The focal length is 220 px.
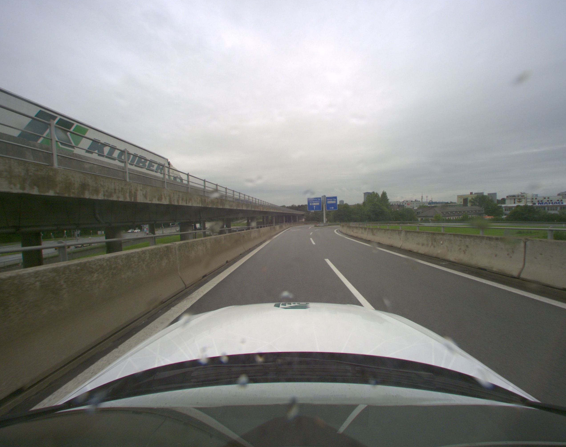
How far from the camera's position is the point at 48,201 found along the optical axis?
7569 mm

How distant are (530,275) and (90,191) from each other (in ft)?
37.9

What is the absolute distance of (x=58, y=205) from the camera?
8.58 m

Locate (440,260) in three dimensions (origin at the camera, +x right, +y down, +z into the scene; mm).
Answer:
(6015, 1378, 8087)

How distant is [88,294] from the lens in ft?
9.06

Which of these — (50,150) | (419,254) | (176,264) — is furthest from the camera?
(419,254)

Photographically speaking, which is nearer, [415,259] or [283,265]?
[283,265]

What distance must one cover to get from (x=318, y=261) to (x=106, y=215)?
1054 centimetres

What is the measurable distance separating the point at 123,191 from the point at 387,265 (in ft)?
30.6

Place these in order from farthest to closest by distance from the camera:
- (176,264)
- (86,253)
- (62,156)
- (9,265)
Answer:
(86,253) → (9,265) → (62,156) → (176,264)

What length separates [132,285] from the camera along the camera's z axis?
3.50 m

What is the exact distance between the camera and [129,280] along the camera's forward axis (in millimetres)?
3457

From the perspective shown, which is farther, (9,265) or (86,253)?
(86,253)

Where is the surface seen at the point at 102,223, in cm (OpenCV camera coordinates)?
(-739, 0, 908)

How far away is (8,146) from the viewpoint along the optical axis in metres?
5.67

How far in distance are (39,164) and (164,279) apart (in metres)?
4.26

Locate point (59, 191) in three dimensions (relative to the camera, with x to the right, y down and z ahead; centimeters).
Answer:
(-544, -79, 541)

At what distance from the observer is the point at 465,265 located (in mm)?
6965

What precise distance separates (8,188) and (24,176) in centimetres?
40

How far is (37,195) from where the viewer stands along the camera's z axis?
194 inches

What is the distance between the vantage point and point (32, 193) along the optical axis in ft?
16.0

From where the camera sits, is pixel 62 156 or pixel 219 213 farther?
pixel 219 213

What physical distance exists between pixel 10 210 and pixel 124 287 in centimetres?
762
